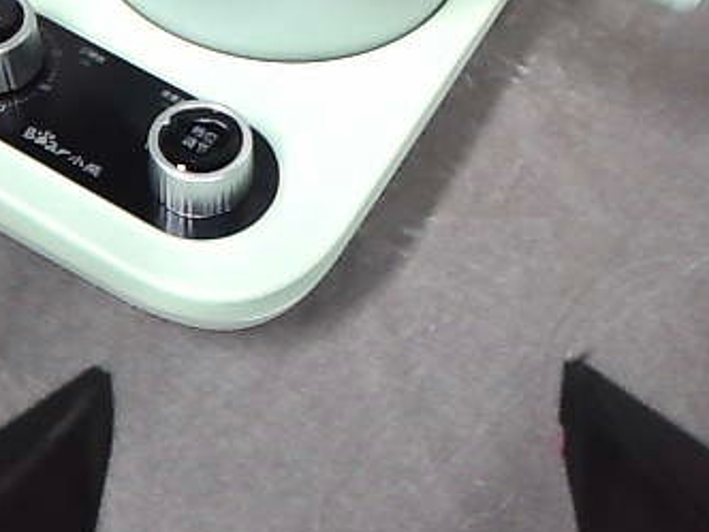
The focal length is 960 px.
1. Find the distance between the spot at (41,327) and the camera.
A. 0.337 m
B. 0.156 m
A
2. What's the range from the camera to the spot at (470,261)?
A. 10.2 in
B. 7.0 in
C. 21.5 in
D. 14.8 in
D
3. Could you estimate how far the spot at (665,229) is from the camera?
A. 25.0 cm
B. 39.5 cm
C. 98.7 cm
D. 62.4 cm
B
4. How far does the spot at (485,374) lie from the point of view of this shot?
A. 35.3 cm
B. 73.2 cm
A
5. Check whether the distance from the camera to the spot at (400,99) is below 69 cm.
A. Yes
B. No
A
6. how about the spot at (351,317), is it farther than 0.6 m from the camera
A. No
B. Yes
A
